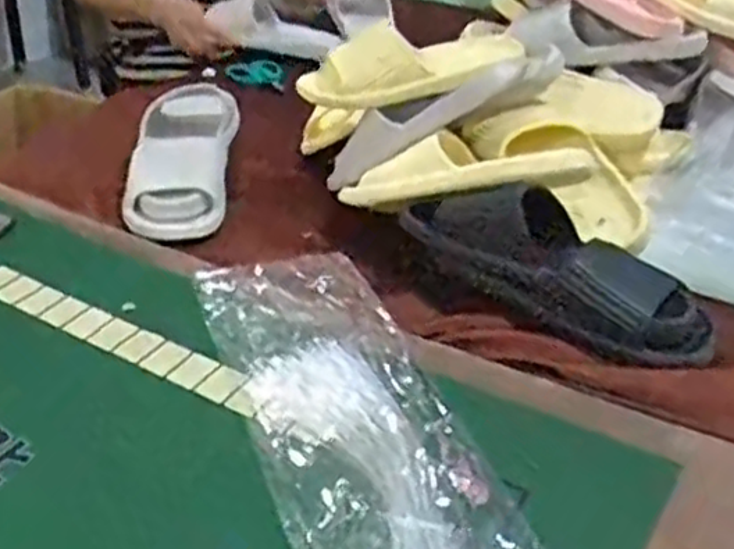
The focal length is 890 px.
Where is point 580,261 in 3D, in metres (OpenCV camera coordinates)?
(0.189, -0.011, 0.797)

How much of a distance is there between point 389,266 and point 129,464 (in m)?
0.34

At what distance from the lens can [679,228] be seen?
2.936 ft

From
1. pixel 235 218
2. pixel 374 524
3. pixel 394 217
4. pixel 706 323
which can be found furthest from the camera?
pixel 235 218

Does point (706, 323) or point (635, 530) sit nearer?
point (635, 530)

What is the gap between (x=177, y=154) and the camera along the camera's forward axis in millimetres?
1042

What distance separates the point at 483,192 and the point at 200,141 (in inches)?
14.73

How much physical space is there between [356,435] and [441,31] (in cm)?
119.9

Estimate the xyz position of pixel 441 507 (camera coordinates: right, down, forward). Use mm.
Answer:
(50, 156, 600)

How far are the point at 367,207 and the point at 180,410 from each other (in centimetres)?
31.8

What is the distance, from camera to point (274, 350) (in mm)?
759

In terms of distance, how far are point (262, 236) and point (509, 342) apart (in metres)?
0.33

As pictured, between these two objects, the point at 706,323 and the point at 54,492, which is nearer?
the point at 54,492

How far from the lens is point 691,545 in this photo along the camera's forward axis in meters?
0.60

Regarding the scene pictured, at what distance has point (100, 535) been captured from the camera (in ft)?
1.97

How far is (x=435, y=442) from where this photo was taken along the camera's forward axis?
0.66m

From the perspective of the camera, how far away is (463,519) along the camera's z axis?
1.949 feet

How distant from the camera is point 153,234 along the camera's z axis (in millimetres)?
953

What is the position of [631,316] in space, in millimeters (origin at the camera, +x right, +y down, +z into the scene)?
(226, 36, 768)

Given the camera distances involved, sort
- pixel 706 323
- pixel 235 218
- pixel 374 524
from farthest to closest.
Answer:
1. pixel 235 218
2. pixel 706 323
3. pixel 374 524

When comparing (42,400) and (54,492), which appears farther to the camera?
(42,400)

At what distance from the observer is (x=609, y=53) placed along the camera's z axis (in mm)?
1145

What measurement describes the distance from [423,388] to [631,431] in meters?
0.16
